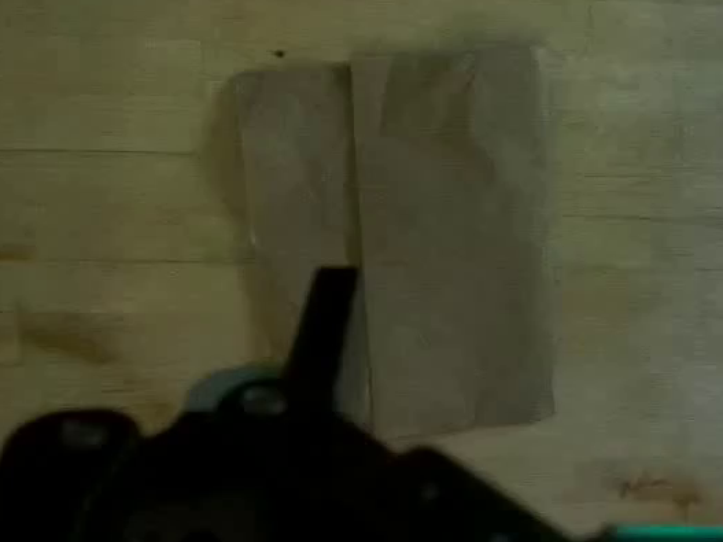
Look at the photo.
Length of the straight line joining pixel x=26, y=139 and pixel x=106, y=205 (cm)? No need to be exact.
4
Using depth, how far is pixel x=532, y=463 from pixel x=70, y=55 (cm)? No need to be exact.
27
How far away from the viewer does pixel x=70, y=55 sit (cm)? No need to be exact.
40
Work out how far pixel x=65, y=281 is from pixel x=571, y=320. (Unit: cm) No need to be exact.
22
